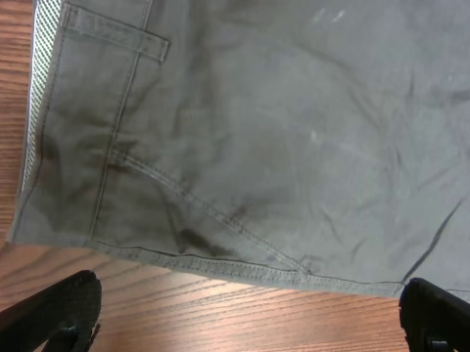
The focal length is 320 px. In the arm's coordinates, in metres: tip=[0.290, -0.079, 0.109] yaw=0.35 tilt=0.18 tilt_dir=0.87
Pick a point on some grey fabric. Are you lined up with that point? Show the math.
Grey fabric: at (298, 143)
Going straight down, the gripper lands at: (221, 163)
Gap right in the image ≈ 0.051 m
Gap up in the image ≈ 0.011 m
Image right, in the arm's axes = (cos(yaw), sin(yaw)) = (cos(0.35), sin(0.35)) = (0.939, 0.343)
Image up, in the arm's axes = (-sin(yaw), cos(yaw)) = (-0.343, 0.939)
Move = gap right · image right + gap up · image up = 0.051 · (0.939, 0.343) + 0.011 · (-0.343, 0.939) = (0.044, 0.028) m
Goal = tip + move = (0.290, -0.079) + (0.044, 0.028) = (0.334, -0.051) m
Length of the move = √(0.044² + 0.028²) = 0.052 m
Lined up (within 0.02 m)? 0.052 ≥ 0.02, so no
